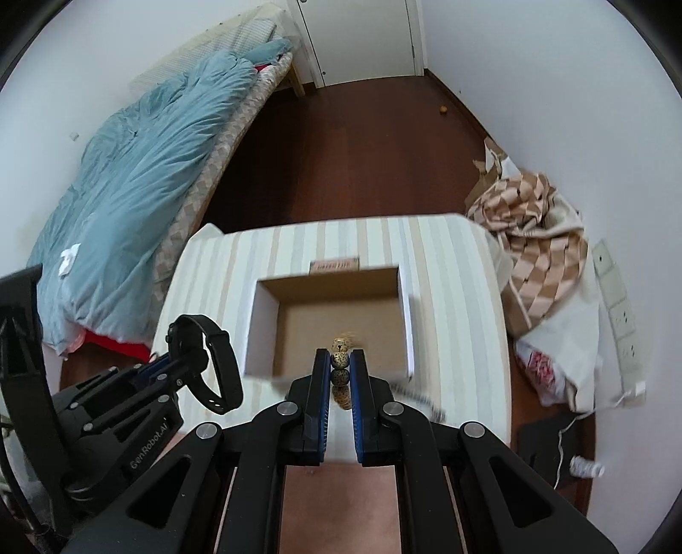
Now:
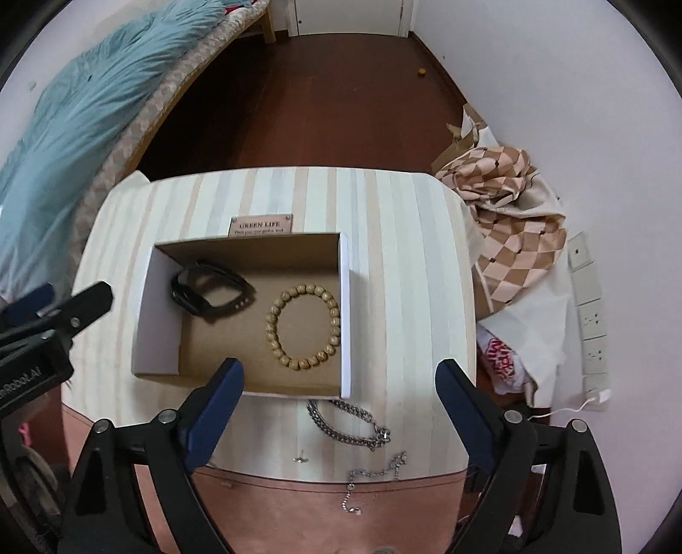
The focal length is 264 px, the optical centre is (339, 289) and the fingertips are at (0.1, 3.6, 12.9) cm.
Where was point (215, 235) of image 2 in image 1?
[299, 273]
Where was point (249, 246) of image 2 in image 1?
[326, 281]
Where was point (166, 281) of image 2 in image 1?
[265, 308]
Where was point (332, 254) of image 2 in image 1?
[392, 283]
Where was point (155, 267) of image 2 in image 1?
[258, 296]
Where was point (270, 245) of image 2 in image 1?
[343, 279]
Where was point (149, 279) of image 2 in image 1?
[255, 305]
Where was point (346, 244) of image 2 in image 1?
[403, 275]
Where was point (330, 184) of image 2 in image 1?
[384, 229]
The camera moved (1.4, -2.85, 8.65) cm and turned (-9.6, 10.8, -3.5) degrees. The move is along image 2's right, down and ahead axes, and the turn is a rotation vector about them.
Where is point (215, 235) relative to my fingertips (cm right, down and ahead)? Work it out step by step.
In image 1: (299, 273)
Lens distortion: too large to triangulate
Estimated depth ~ 27.4 cm
Right of the camera ~ -14.1 cm
Down from the camera ~ -6.2 cm
From the fingertips = (right, down, depth) - fingertips = (-14.1, -6.2, 27.4) - (0.1, 3.6, 12.9) = (-14.2, -9.8, 14.5) cm
Is that point where the fingertips would close? no
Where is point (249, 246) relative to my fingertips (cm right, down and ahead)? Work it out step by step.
In image 1: (326, 281)
Lens distortion: too large to triangulate
Estimated depth ~ 21.0 cm
Right of the camera ~ -7.5 cm
Down from the camera ~ -3.6 cm
From the fingertips = (right, down, depth) - fingertips = (-7.5, -3.6, 21.0) - (0.1, 3.6, 12.9) = (-7.6, -7.2, 8.1) cm
Is that point where the fingertips would close? no
